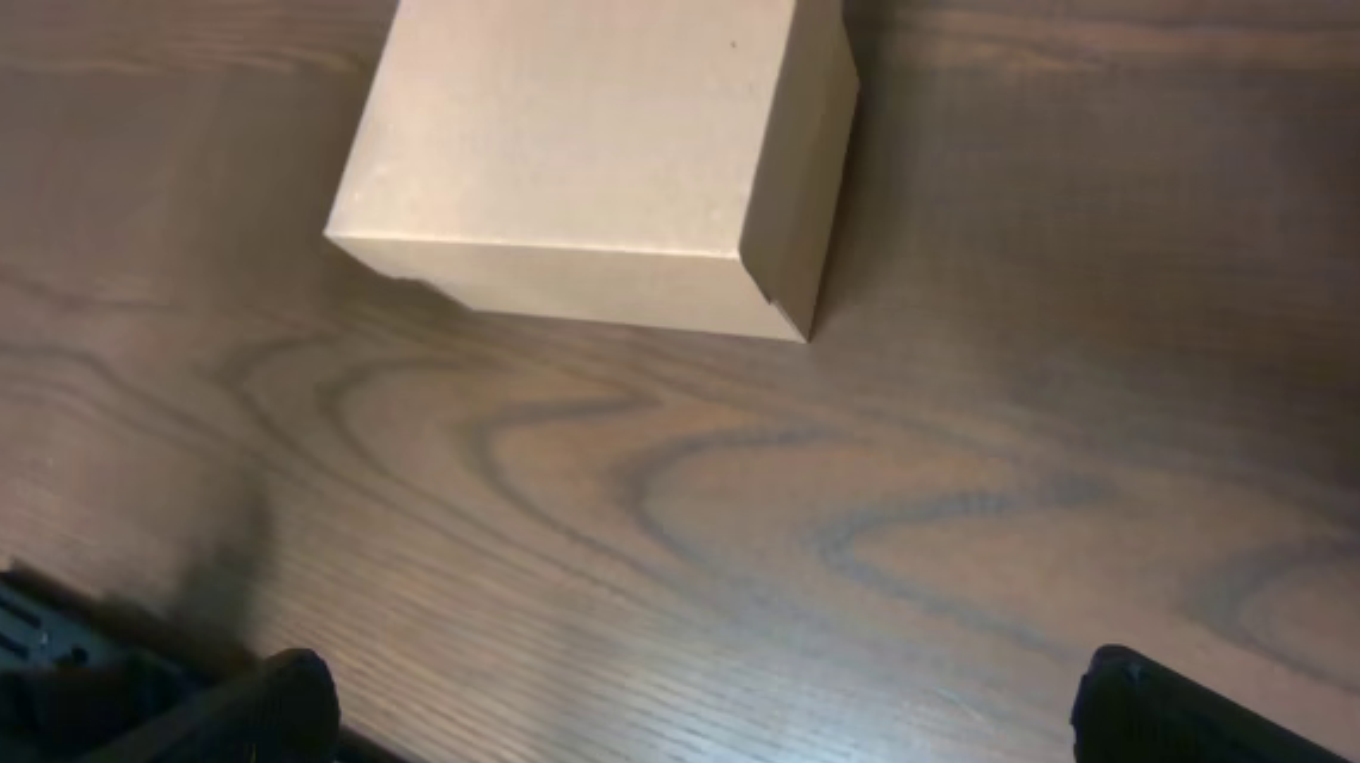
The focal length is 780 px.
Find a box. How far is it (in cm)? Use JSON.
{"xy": [597, 163], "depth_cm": 28.7}
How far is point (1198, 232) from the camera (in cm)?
30.1
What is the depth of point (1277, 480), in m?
0.273
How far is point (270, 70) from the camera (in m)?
0.549
